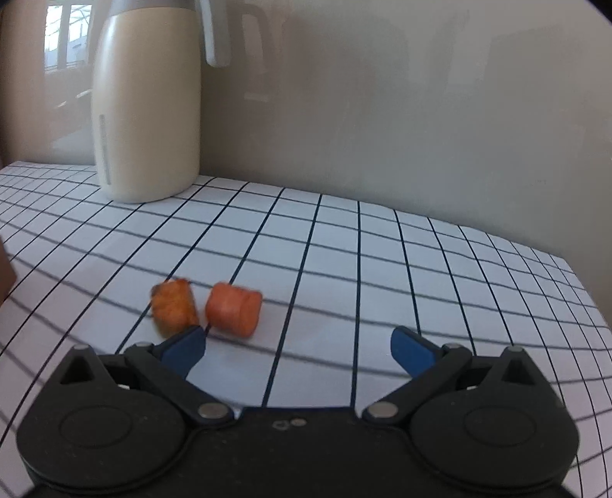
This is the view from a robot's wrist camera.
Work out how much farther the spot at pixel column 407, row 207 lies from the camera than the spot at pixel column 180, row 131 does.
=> The front-to-back separation from the spot at pixel column 180, row 131 back to the spot at pixel column 407, row 207 is 9.6 cm.
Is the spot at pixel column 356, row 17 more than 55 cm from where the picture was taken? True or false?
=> false
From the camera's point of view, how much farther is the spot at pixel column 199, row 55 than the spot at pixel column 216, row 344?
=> Behind the spot at pixel column 216, row 344, at a greater camera distance, sits the spot at pixel column 199, row 55, by 8.5 cm.
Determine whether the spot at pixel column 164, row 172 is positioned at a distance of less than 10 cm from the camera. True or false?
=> false
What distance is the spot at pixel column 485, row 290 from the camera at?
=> The image puts the spot at pixel column 485, row 290 at a depth of 24.4 cm.
